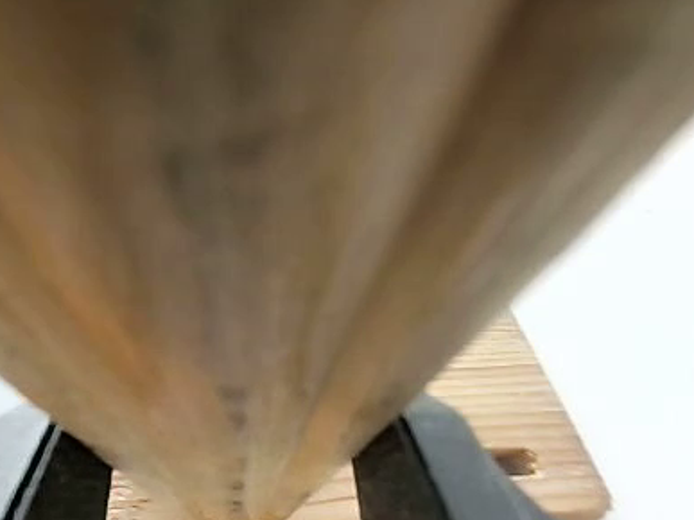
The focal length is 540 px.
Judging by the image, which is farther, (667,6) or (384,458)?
(384,458)

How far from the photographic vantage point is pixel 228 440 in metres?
0.066

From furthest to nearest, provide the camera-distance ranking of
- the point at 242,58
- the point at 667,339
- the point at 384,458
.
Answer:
the point at 667,339 → the point at 384,458 → the point at 242,58

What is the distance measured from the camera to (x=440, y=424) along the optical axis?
75 millimetres

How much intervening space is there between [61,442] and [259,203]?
4.6 cm

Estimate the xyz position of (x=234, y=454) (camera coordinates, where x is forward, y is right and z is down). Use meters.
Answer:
(0.070, -0.015, 0.026)

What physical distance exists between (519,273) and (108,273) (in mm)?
39

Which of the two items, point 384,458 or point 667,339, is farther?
point 667,339

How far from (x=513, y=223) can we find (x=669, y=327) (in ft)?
1.293

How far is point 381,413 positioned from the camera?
0.073 metres

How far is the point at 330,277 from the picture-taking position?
50mm

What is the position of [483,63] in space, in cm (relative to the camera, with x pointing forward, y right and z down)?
(4.1, 0.9, -1.3)

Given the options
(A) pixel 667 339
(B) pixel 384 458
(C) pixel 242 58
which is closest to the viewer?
(C) pixel 242 58

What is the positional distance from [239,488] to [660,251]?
1.454 feet

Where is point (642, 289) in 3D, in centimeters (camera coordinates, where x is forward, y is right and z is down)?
(41.2, 19.8, 2.3)

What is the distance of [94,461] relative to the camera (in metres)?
0.072

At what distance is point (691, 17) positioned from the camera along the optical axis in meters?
0.042

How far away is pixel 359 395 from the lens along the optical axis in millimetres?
66

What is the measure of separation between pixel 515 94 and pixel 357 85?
0.037 feet

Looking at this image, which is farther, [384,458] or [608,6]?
[384,458]

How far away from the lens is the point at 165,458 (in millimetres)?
70

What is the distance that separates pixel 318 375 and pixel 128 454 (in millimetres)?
32

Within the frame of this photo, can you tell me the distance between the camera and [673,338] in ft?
1.263
